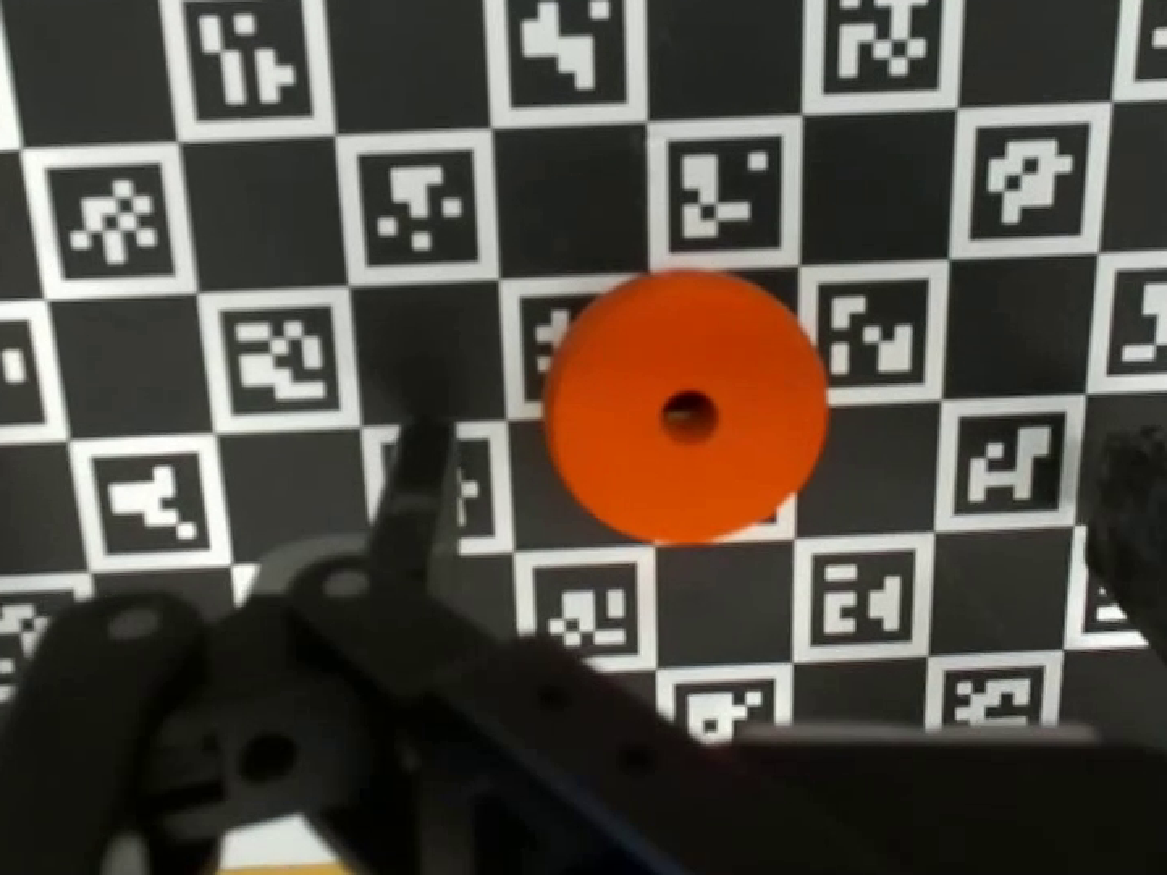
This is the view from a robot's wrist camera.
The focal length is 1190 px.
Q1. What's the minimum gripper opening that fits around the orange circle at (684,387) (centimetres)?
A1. 3.6 centimetres.

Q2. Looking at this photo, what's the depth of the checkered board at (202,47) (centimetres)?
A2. 14.7 centimetres.

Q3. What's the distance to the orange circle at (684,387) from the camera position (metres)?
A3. 0.150 metres.

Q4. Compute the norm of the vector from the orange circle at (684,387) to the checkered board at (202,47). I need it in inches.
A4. 2.9 inches.

